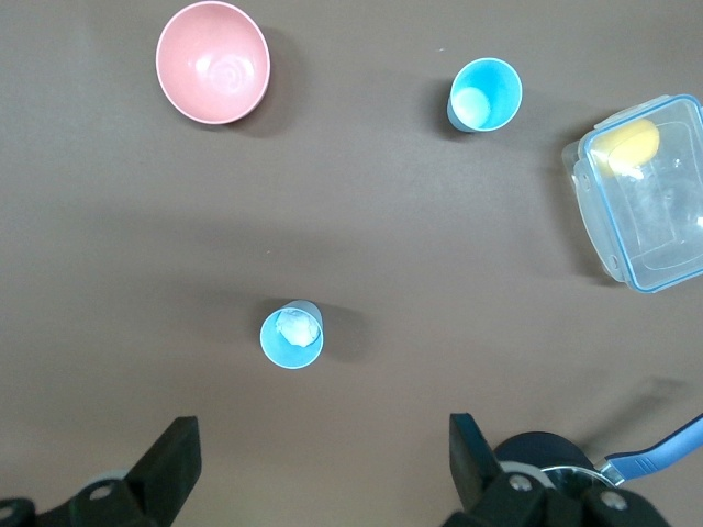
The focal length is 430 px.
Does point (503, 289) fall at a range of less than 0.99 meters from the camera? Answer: Yes
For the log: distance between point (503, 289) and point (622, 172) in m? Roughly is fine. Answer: 0.19 meters
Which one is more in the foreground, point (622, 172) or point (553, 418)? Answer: Point (622, 172)
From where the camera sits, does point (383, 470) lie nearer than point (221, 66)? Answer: No
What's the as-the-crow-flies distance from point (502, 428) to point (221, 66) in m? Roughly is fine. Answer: 0.62 meters
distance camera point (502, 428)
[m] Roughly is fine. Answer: 0.60 meters
